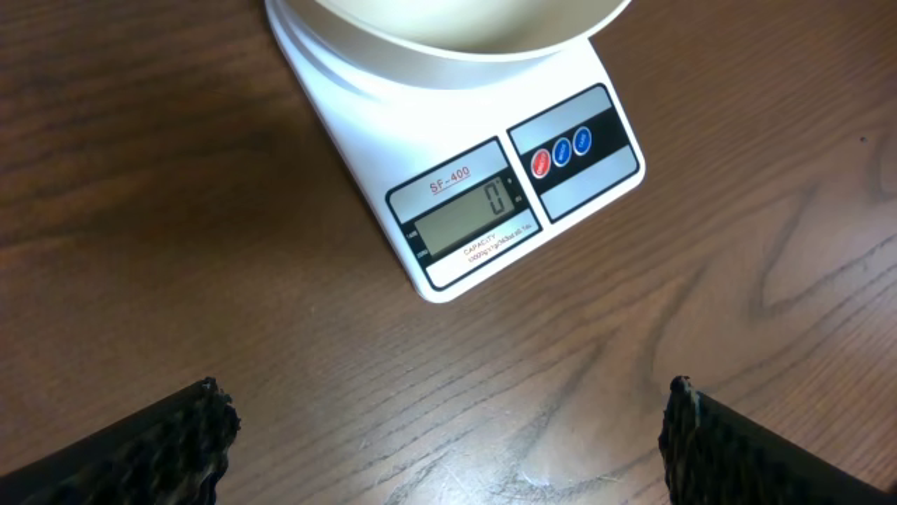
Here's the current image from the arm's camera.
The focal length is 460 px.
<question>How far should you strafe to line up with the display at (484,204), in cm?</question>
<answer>Right 1.7 cm</answer>
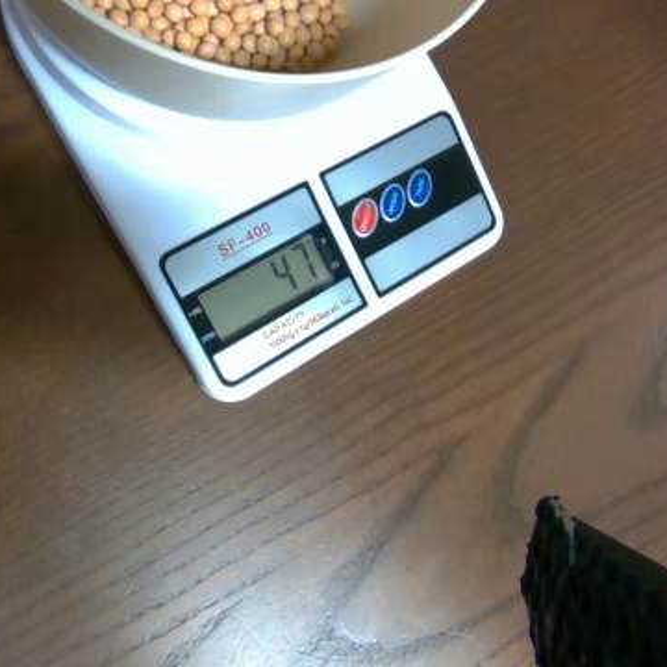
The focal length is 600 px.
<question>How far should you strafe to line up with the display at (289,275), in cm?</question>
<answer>Right 1.7 cm</answer>
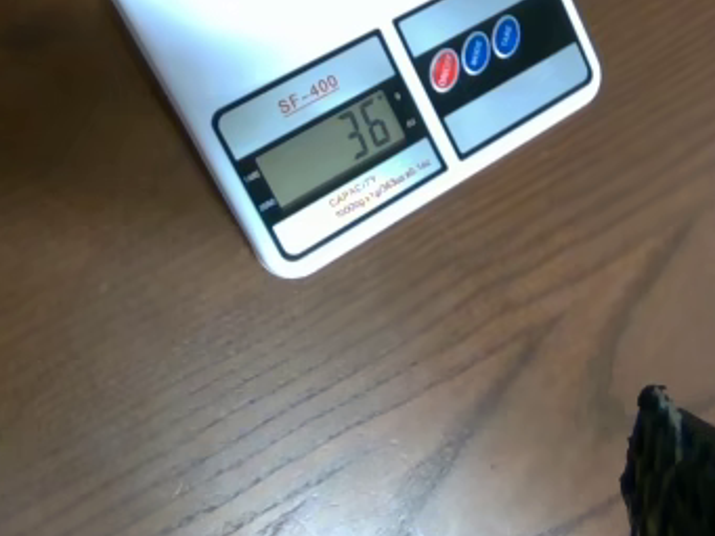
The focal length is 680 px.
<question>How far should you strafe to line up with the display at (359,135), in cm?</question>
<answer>Right 1.7 cm</answer>
